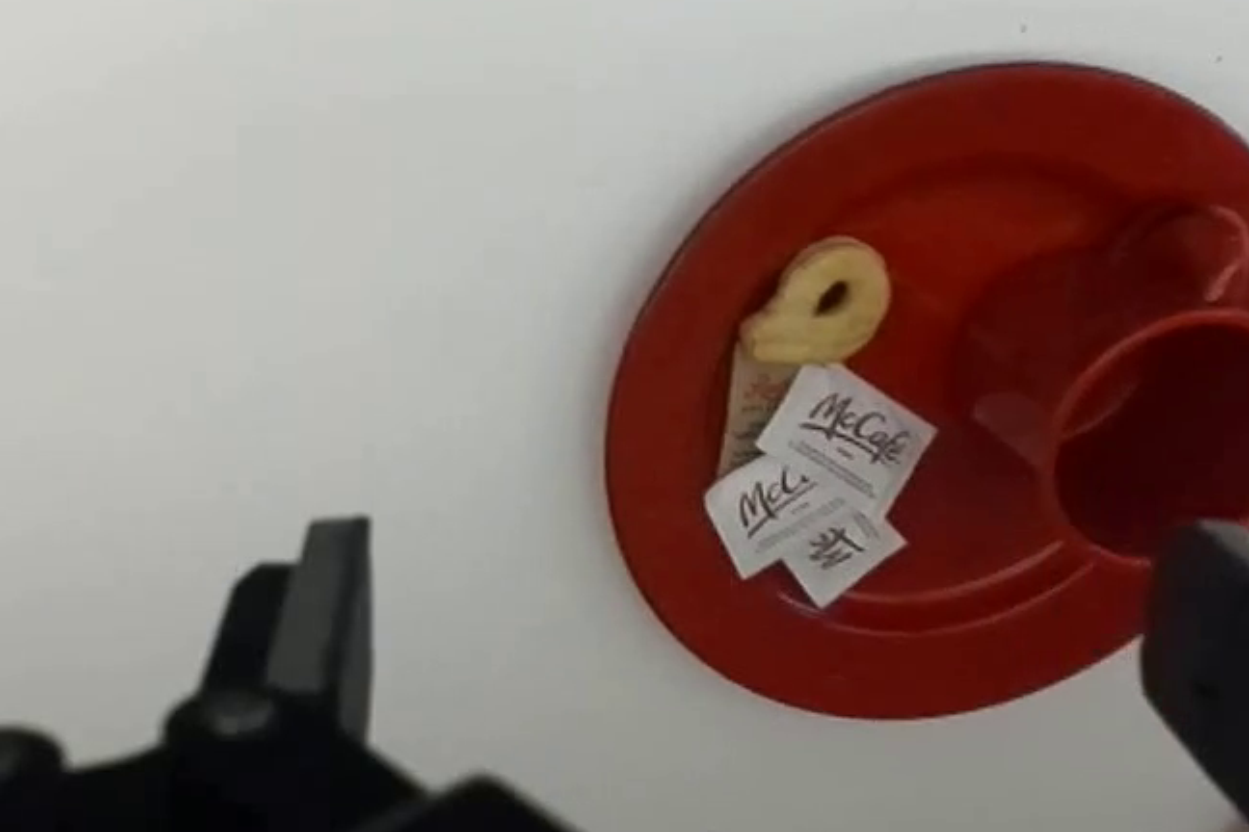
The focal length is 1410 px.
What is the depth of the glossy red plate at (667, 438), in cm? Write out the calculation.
Actual size ≈ 26.0 cm
Edges: (752, 690), (1132, 78)
Apparent size = √((1132 − 752)² + (690 − 78)²) = 720 px
Distance from the camera = focal length × actual size ÷ apparent size = 1410 × 26.0 ÷ 720 = 50.9 cm
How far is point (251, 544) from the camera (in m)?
0.520
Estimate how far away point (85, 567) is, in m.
0.516
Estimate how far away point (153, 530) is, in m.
0.513
